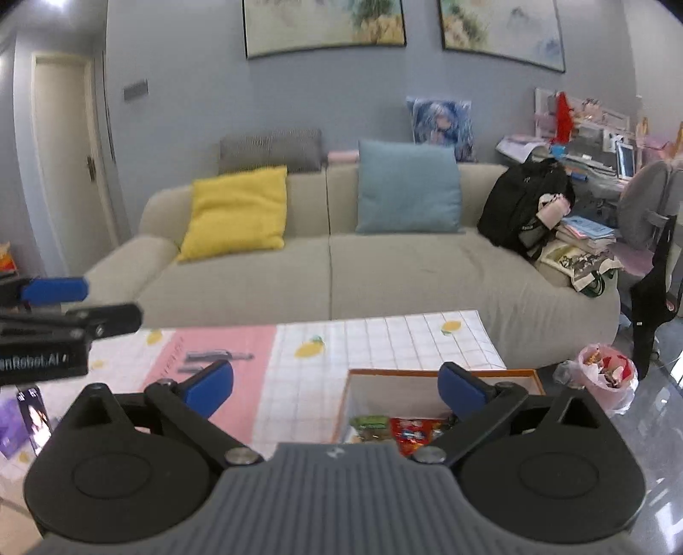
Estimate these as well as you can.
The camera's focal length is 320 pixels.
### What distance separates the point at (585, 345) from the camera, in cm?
80.8 cm

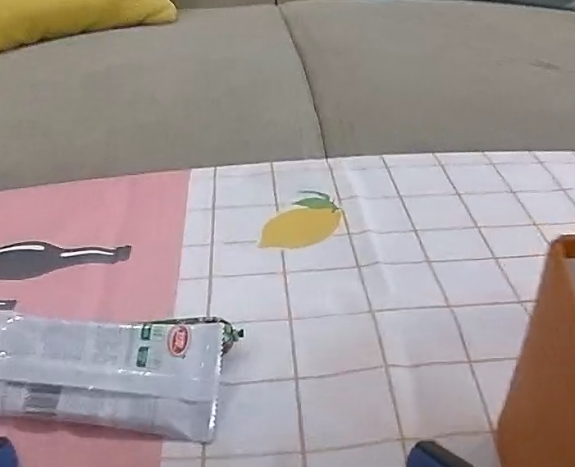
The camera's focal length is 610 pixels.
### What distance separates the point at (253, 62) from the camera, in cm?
74.6 cm

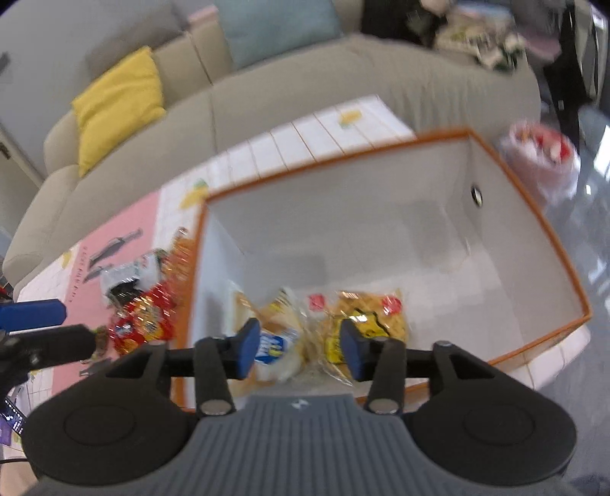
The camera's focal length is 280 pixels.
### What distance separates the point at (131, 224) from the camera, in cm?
52.0 cm

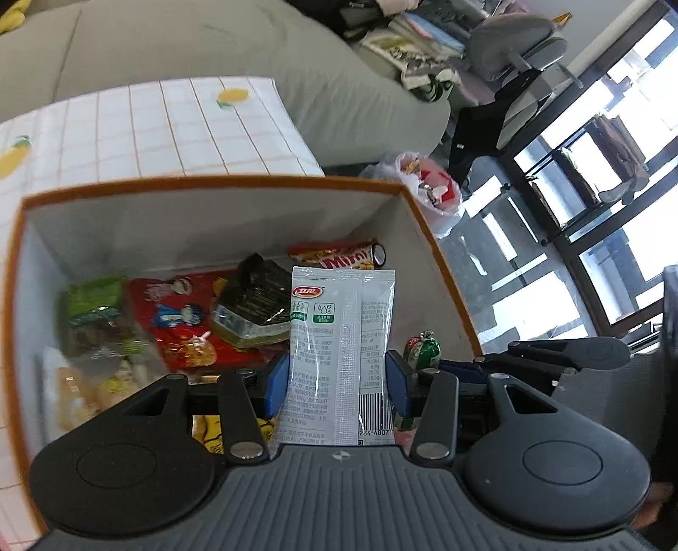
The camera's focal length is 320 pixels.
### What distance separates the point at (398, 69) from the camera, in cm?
68.1 cm

